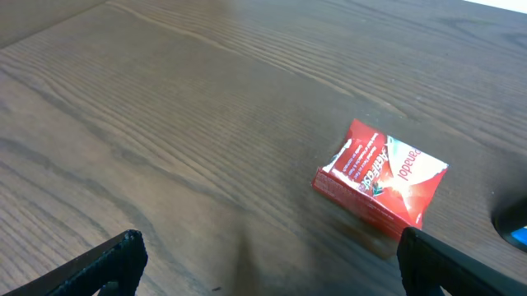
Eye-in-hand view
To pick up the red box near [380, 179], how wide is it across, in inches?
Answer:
3.0 inches
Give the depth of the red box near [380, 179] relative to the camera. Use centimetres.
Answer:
20.2 centimetres
